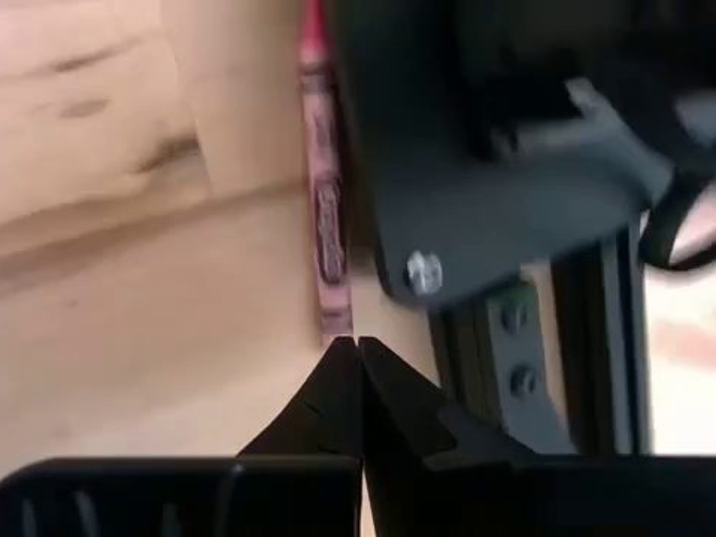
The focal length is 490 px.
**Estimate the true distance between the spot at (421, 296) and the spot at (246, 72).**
6.6 centimetres

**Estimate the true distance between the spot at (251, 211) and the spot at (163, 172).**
2.2 centimetres

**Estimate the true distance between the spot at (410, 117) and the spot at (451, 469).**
7.7 centimetres

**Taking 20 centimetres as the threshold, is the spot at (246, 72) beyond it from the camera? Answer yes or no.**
no

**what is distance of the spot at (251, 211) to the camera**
11.6 centimetres

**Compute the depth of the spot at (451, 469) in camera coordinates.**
5.5 centimetres

